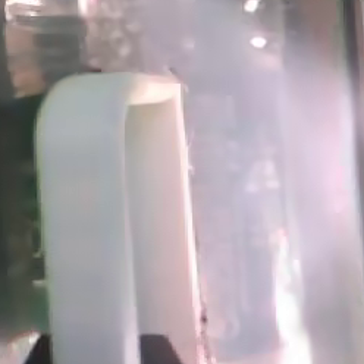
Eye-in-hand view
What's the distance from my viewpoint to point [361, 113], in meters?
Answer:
0.274 meters.
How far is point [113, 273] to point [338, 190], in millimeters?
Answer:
197 millimeters.
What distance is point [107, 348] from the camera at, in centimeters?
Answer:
9.4 centimeters.
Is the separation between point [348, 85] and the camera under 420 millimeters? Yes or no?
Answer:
Yes.
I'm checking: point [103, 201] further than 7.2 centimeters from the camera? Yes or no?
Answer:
Yes.
